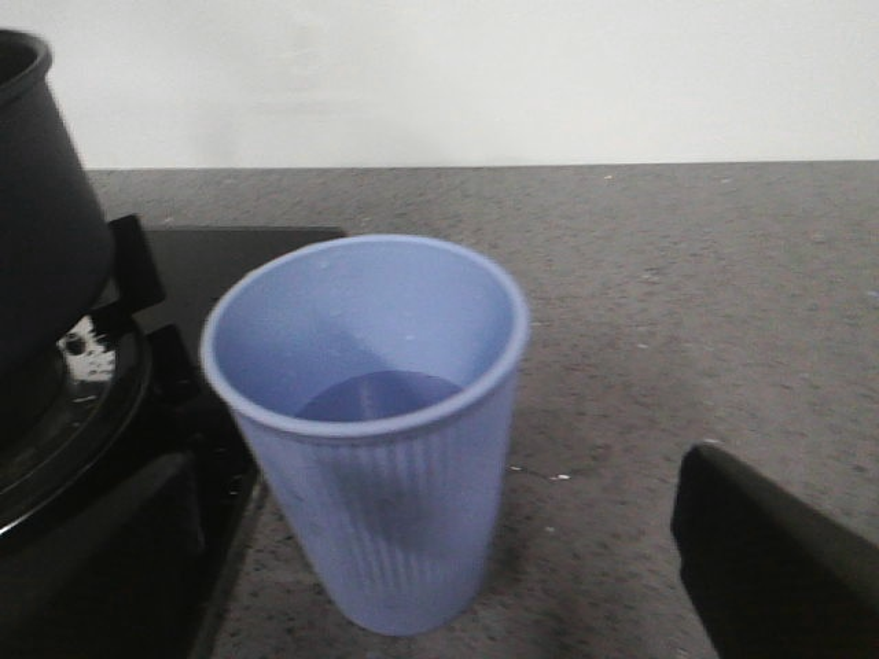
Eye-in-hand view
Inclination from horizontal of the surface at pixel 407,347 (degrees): 74
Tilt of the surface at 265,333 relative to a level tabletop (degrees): 72
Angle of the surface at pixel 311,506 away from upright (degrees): 6
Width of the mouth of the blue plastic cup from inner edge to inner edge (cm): 8
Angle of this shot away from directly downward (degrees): 52
